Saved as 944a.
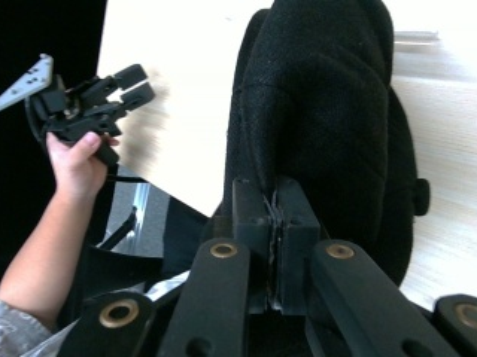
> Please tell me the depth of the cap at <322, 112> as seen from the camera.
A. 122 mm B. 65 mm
A
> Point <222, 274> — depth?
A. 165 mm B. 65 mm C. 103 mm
B
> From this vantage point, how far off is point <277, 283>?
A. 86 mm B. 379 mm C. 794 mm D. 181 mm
A
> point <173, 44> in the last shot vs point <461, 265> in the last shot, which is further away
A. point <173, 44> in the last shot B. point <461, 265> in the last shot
A
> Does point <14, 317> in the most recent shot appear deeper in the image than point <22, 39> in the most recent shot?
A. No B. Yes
A
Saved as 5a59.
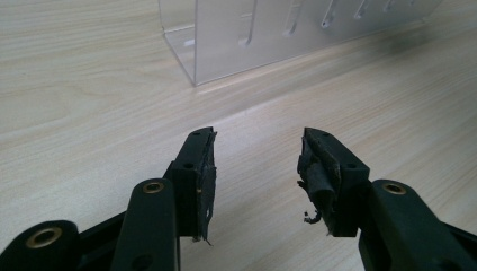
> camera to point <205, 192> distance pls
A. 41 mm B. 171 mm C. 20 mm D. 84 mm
D
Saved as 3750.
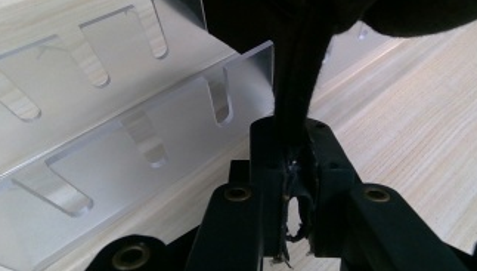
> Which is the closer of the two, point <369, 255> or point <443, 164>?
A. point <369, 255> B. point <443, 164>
A
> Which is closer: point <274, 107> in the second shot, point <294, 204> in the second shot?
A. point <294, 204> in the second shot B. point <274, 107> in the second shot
A
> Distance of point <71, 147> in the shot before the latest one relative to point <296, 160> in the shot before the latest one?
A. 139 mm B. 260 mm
A
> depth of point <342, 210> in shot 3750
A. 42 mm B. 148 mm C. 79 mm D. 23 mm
C
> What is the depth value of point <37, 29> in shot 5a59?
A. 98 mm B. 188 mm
B
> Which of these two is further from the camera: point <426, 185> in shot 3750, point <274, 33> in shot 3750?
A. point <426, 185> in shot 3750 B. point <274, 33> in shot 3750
A
